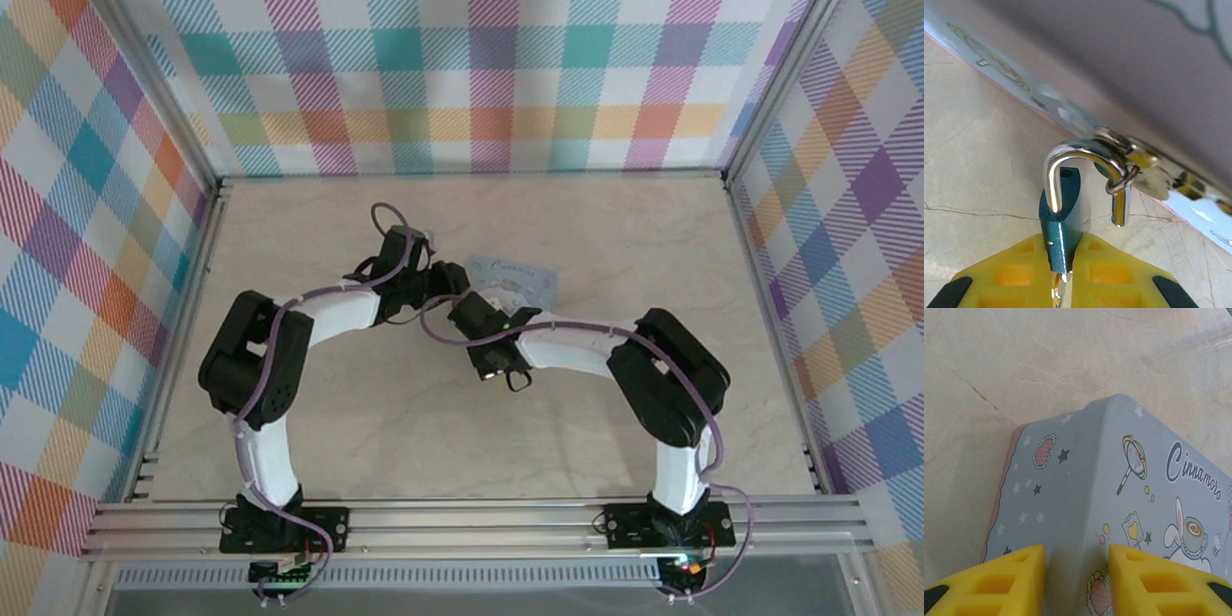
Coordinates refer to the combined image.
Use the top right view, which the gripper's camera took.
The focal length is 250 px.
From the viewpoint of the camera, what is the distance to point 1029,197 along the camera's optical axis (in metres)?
0.097

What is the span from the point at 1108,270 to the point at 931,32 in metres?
0.095

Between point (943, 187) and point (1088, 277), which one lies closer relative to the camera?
point (1088, 277)

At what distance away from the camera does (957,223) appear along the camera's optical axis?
0.092 metres

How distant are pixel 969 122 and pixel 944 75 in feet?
0.063

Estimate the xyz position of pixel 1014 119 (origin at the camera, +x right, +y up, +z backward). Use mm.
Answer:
(-24, 13, -95)

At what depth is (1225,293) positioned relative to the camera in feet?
0.374

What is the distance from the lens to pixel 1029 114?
96 mm

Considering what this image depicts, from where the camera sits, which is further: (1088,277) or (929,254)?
(929,254)

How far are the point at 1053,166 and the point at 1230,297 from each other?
105 millimetres

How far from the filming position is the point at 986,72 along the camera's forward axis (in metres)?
0.087

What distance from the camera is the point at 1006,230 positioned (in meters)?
0.095

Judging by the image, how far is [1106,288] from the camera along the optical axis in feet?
0.197

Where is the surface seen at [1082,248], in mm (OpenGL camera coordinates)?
(1, -30, -80)

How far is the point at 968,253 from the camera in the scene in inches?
3.66
